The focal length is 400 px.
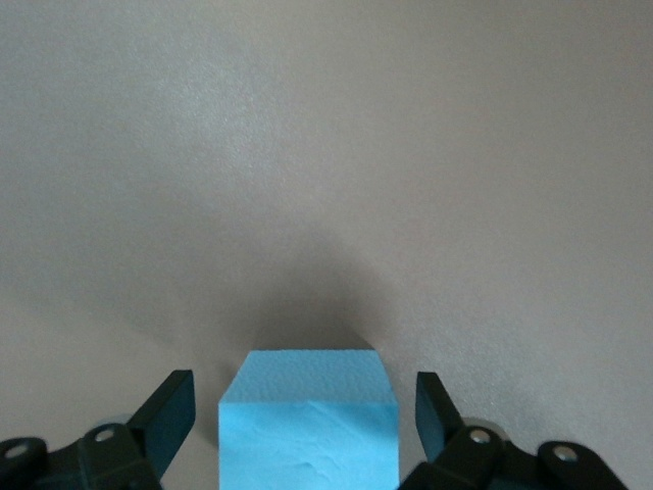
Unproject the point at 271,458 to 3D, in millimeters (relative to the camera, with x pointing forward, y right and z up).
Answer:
(129, -19, -68)

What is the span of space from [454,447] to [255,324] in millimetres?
109

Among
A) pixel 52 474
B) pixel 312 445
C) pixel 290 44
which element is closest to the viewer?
pixel 52 474

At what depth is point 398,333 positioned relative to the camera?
0.187 meters

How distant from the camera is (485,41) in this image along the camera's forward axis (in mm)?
182

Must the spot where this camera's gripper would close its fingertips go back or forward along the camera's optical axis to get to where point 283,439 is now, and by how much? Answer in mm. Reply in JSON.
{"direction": "back", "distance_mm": 36}

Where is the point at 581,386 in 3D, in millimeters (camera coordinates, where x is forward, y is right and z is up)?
(190, 122, -67)

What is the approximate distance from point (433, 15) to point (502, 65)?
4.0 cm

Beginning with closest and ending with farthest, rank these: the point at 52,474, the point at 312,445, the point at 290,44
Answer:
the point at 52,474 → the point at 312,445 → the point at 290,44

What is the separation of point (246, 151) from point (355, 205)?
2.22 inches

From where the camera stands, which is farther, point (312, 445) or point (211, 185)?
point (211, 185)

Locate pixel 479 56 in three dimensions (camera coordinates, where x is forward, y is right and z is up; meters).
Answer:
(0.183, 0.069, 0.090)

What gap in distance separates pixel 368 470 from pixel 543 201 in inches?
5.58

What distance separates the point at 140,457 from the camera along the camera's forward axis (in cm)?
9.0

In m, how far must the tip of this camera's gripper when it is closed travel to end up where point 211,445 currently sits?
0.061

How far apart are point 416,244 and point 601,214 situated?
0.090 metres

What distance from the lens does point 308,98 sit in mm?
182

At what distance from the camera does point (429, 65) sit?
0.598ft

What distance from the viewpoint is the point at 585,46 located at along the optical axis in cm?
18.3

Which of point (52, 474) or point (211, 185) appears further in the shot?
point (211, 185)

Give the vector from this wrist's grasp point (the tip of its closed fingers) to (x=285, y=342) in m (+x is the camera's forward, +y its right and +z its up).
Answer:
(0.022, -0.011, 0.018)

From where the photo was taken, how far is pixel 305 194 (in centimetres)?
18.4

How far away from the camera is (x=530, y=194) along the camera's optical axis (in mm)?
186

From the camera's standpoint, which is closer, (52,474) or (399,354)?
(52,474)

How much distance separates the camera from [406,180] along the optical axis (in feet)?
0.605

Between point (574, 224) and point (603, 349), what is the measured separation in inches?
2.47

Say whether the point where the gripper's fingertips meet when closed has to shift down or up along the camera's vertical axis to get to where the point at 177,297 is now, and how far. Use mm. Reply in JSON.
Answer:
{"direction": "up", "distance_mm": 40}
